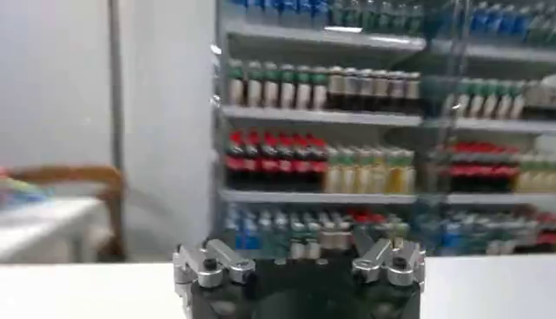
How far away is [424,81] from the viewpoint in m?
1.288

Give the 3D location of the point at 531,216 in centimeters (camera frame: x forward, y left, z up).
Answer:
(152.9, -135.6, -28.6)

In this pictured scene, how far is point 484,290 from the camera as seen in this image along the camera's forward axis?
0.457 meters

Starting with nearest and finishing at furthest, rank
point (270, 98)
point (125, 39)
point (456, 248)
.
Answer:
point (270, 98) → point (456, 248) → point (125, 39)

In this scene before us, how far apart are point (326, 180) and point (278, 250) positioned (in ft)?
1.239

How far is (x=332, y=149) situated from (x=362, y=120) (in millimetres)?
183

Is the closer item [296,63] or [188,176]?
[296,63]

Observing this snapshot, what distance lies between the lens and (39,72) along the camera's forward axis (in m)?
1.605

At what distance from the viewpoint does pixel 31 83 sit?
1.609 metres

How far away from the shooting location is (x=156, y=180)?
1751 millimetres

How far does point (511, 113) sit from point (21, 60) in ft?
8.522

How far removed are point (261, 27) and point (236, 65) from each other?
18.4 cm

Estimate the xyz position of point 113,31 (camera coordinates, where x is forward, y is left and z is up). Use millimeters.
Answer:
(1588, 925, 737)

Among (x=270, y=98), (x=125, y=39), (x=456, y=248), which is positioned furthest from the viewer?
(x=125, y=39)

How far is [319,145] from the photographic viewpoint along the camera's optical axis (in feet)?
4.200

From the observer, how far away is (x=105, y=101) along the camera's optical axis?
5.437 feet

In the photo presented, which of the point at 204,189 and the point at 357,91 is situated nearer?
the point at 357,91

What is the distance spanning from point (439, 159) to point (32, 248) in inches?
53.59

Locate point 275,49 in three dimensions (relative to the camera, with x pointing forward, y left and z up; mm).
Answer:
(1402, 15, 556)

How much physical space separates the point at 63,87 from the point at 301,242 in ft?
5.191

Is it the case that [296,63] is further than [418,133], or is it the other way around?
[296,63]

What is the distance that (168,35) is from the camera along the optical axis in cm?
163.3

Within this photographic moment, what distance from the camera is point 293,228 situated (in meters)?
1.292
